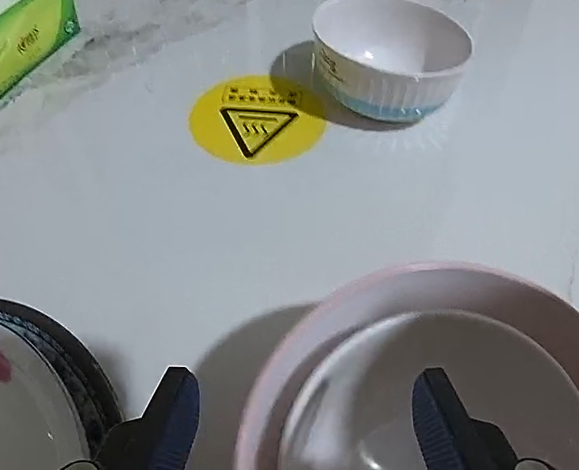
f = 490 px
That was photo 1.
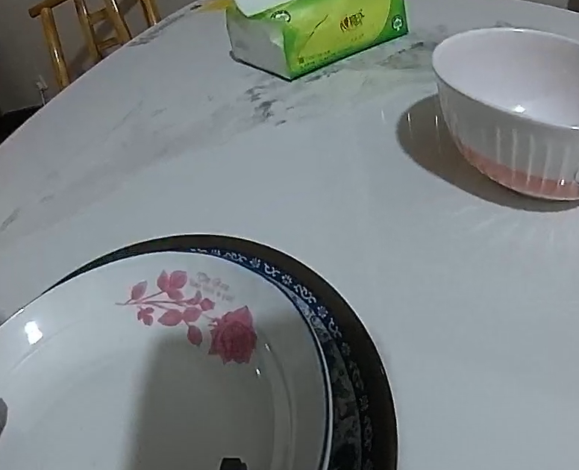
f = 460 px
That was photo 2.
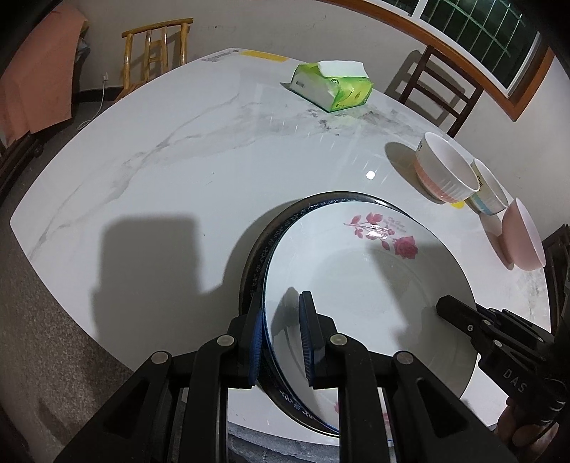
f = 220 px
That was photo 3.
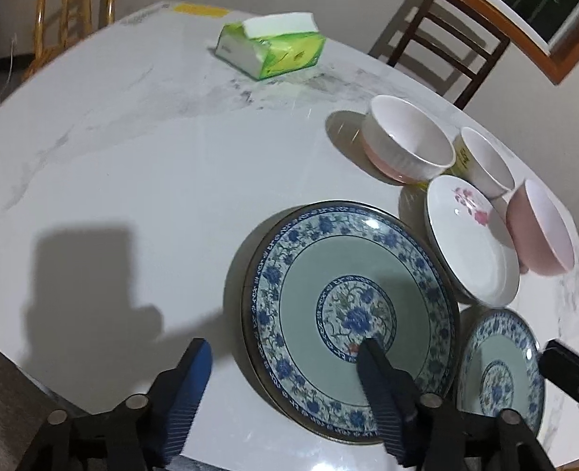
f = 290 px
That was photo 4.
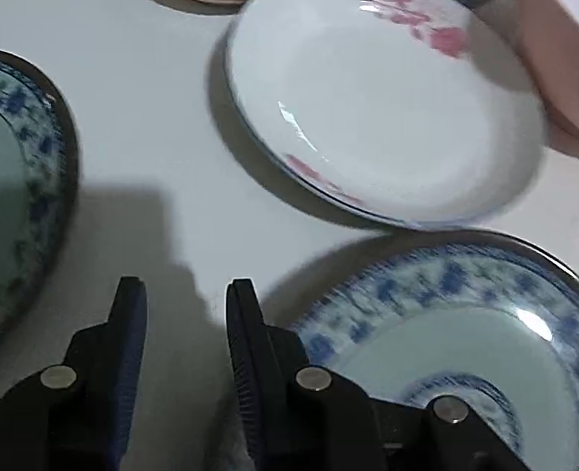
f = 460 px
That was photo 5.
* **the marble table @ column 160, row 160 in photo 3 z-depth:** 7.9 inches
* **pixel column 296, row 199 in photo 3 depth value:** 8.2 inches
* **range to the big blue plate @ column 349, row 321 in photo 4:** 8.6 inches
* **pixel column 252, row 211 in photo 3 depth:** 7.5 inches
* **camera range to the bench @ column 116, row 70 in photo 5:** 8.9 inches
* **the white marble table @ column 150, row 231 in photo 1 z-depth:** 11.2 inches
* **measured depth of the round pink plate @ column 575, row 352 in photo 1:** 6.5 inches
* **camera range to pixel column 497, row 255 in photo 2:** 7.7 inches
